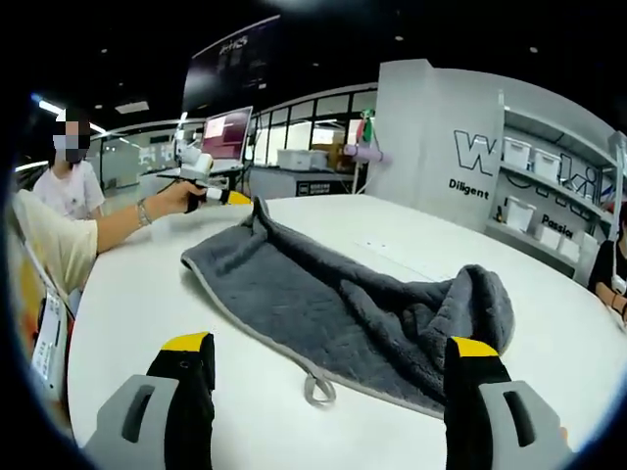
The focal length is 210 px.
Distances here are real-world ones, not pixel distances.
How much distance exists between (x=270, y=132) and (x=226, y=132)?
570.3 cm

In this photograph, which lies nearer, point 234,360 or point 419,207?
point 234,360

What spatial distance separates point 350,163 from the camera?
2.775m

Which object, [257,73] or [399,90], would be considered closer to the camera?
[257,73]

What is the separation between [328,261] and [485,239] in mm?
749

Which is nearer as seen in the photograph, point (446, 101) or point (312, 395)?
point (312, 395)

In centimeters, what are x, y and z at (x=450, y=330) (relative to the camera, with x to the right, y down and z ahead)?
(11.6, 8.0, 15.5)

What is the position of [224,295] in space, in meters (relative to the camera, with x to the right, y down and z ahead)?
(-0.127, 0.065, 0.235)

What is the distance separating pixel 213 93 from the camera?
23.93 inches

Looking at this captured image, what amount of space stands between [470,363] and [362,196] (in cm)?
109.2

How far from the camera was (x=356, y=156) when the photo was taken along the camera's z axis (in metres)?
2.129

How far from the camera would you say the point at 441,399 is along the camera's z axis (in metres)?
0.129

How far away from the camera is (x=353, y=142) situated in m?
3.542

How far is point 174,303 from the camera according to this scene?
0.211 m

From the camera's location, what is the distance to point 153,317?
17.6 cm

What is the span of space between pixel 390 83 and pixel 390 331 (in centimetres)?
308.3

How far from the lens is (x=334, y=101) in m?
3.628
